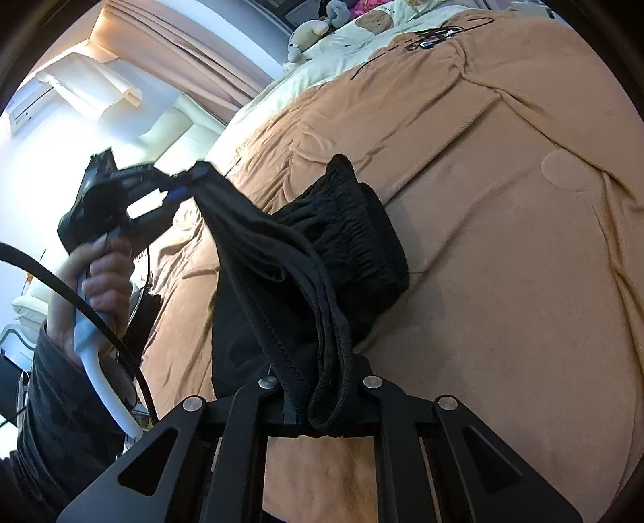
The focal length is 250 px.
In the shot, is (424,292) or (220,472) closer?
(220,472)

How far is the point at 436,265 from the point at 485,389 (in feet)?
0.33

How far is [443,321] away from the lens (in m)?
0.16

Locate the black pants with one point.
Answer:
[322, 249]

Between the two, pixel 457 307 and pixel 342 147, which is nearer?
pixel 457 307

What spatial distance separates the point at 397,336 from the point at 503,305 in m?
0.08

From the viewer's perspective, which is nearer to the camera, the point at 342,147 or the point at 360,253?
the point at 360,253

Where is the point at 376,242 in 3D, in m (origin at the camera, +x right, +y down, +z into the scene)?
(0.040, -0.022, 0.177)

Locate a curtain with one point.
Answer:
(193, 44)

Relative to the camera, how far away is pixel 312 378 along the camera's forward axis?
8.6 centimetres

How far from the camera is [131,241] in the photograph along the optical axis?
20.7cm

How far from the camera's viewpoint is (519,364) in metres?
0.10

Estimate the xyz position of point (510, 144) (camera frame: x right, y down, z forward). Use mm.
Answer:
(184, -124, 169)

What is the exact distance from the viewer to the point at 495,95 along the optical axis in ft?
0.66

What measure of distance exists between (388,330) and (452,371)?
0.06 metres

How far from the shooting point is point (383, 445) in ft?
0.17

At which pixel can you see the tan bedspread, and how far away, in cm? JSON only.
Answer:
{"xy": [503, 262], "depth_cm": 14.7}

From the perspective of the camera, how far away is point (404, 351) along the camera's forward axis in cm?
16.1

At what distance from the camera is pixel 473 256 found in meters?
0.17

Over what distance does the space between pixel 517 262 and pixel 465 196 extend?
0.08 m
